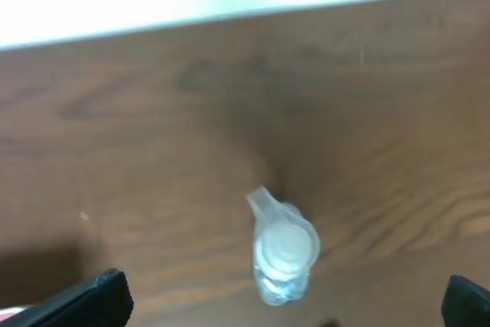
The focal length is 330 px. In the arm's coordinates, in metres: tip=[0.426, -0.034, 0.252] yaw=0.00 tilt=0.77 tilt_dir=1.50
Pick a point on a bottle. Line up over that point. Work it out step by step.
Bottle: pixel (285, 236)
Where the gripper would land: (267, 296)
Gap right in the image ≈ 0.009 m
Gap up in the image ≈ 0.035 m
Image right, in the arm's axes = (cos(yaw), sin(yaw)) = (cos(0.00), sin(0.00)) = (1.000, 0.000)
Image up, in the arm's axes = (-sin(yaw), cos(yaw)) = (0.000, 1.000)
Move = gap right × image right + gap up × image up = 0.009 × (1.000, 0.000) + 0.035 × (0.000, 1.000) = (0.009, 0.035) m
Target = tip + move = (0.426, -0.034) + (0.009, 0.035) = (0.435, 0.001) m
Distance to move = √(0.009² + 0.035²) = 0.036 m
Lined up already (within 0.02 m)? 0.036 ≥ 0.02, so no
